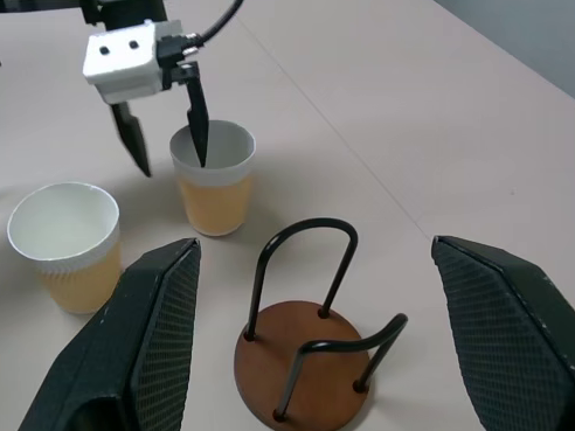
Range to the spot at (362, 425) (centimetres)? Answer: roughly 33.6 cm
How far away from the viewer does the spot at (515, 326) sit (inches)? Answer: roughly 2.8 in
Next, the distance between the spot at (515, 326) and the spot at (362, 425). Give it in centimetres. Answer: roughly 29.6 cm
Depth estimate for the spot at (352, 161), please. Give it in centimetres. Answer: roughly 52.3 cm
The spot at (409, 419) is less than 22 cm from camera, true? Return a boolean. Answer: false
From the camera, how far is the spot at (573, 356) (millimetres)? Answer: roughly 64 mm
